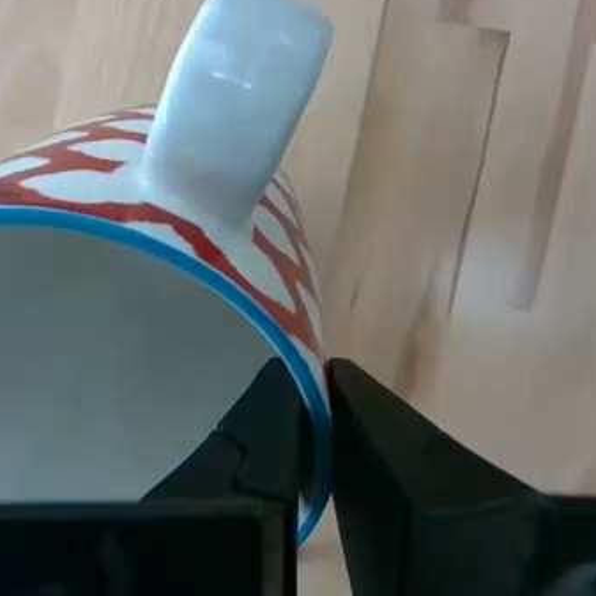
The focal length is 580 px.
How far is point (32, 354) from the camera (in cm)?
12.0
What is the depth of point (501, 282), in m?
0.33
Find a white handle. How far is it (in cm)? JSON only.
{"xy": [244, 73], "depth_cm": 8.1}
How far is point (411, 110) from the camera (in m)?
0.34
